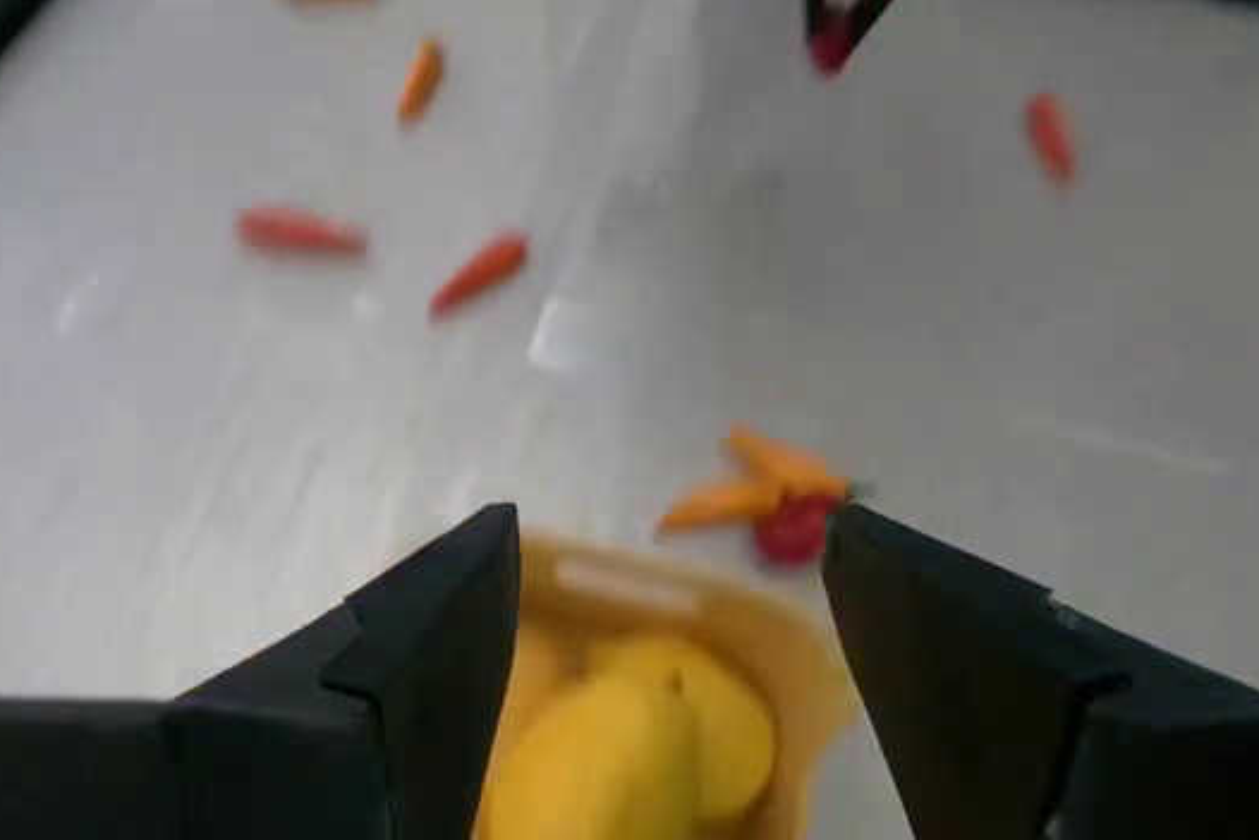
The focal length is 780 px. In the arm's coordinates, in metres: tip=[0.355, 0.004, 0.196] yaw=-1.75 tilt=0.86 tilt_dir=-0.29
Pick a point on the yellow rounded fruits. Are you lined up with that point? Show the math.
Yellow rounded fruits: at (633, 721)
Spot straight below the gripper: (585, 692)
Gap right in the image ~ 0.013 m
Gap up in the image ~ -0.008 m
Image right, in the arm's axes = (cos(yaw), sin(yaw)) = (cos(-1.75), sin(-1.75)) = (-0.178, -0.984)
Image up, in the arm's axes = (-sin(yaw), cos(yaw)) = (0.984, -0.178)
Move = gap right * image right + gap up * image up = 0.013 * (-0.178, -0.984) + (-0.008) * (0.984, -0.178) = (-0.010, -0.011) m
Goal = tip + move = (0.355, 0.004) + (-0.010, -0.011) = (0.345, -0.007) m
Distance to move = sqrt((-0.010)**2 + (-0.011)**2) = 0.015 m
Lined up (within 0.02 m)? 0.015 < 0.02, so yes
